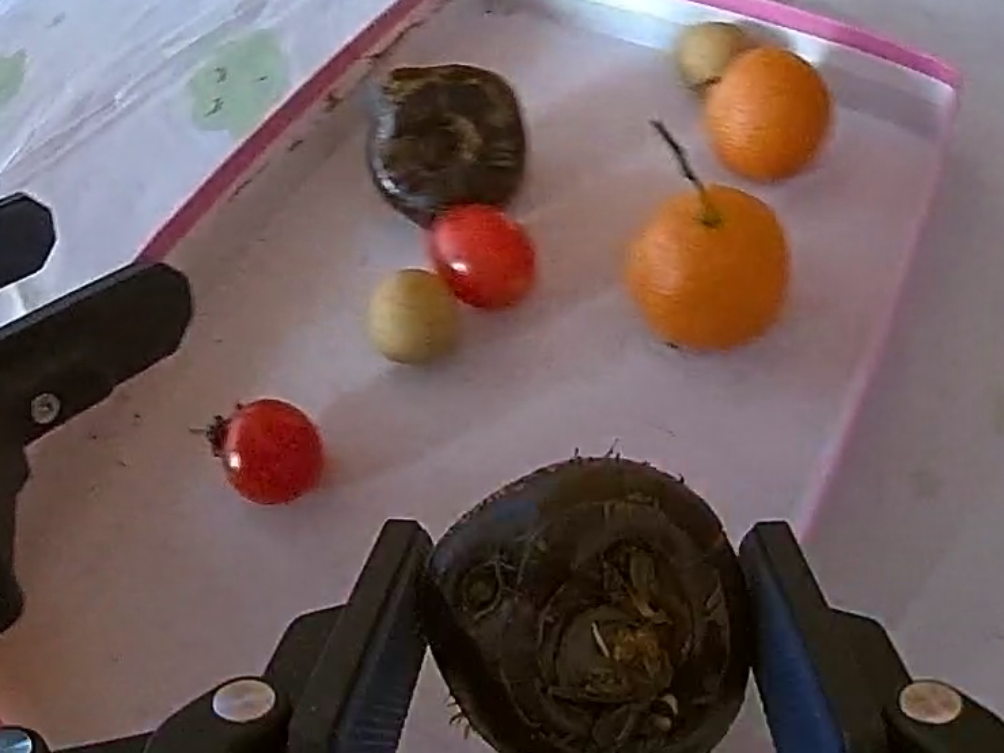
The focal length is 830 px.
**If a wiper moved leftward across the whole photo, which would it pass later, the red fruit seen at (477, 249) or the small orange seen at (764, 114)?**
The red fruit

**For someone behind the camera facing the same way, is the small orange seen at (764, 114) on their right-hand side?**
Yes

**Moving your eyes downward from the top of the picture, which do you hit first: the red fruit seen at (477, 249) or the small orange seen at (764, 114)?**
The small orange

